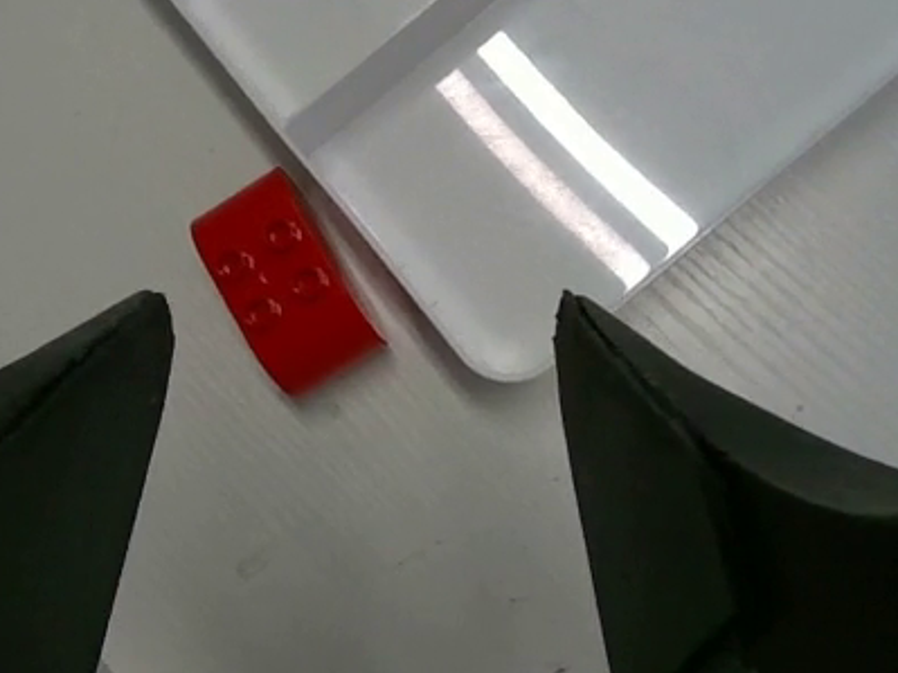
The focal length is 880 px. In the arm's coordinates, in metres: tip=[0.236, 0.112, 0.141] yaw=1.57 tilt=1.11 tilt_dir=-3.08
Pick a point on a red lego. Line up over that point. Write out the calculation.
Red lego: pixel (304, 327)
Where the gripper would land: (434, 362)
Gap right in the picture ≈ -0.034 m
Gap up in the picture ≈ 0.008 m
Picture right, in the arm's axes = (cos(yaw), sin(yaw)) = (cos(1.57), sin(1.57)) = (0.001, 1.000)
Picture up, in the arm's axes = (-sin(yaw), cos(yaw)) = (-1.000, 0.001)
Move = gap right · picture right + gap up · picture up = -0.034 · (0.001, 1.000) + 0.008 · (-1.000, 0.001) = (-0.008, -0.034) m
Goal = tip + move = (0.236, 0.112) + (-0.008, -0.034) = (0.228, 0.078) m
Length of the move = √((-0.008)² + (-0.034)²) = 0.035 m
Already lined up (within 0.02 m)? 0.035 ≥ 0.02, so no
